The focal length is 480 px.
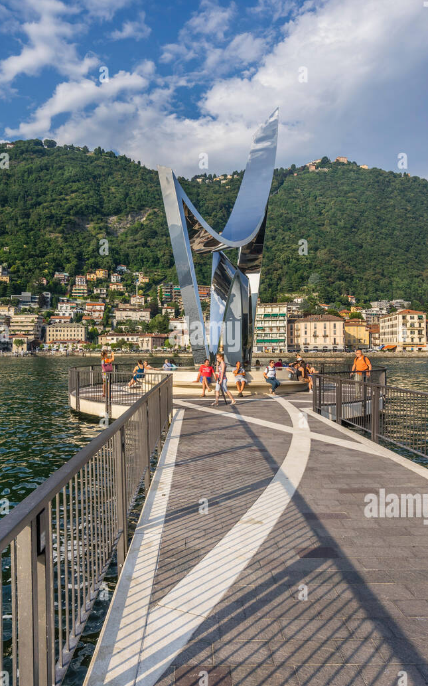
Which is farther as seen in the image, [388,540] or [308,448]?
[308,448]

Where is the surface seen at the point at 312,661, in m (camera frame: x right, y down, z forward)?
(0.53, 1.70, 2.51)

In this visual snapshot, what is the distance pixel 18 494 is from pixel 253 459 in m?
4.61

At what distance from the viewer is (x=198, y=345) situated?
19.9m

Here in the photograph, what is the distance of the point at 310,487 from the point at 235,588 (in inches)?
107

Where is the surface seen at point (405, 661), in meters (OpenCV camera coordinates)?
(1.01, 1.68, 2.50)

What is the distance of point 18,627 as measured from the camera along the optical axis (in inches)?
73.2

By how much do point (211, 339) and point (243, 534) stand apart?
17.6m

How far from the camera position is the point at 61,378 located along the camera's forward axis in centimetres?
4284

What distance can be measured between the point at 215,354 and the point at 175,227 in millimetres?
6007

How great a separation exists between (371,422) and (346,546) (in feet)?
18.1

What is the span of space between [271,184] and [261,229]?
2.69 metres

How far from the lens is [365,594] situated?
3.23 metres

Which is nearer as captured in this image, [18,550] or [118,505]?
[18,550]

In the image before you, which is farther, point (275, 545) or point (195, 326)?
point (195, 326)

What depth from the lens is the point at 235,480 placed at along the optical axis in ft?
20.1

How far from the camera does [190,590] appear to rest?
3.26 metres

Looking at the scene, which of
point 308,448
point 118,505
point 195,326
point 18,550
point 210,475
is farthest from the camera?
point 195,326

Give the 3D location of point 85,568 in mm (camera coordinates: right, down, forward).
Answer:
(-899, 1573, 3288)

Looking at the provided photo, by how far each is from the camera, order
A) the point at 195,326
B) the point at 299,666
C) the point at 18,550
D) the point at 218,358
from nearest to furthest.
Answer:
the point at 18,550
the point at 299,666
the point at 218,358
the point at 195,326

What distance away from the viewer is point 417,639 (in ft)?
8.90

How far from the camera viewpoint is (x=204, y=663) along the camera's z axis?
250 cm

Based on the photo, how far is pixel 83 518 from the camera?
127 inches
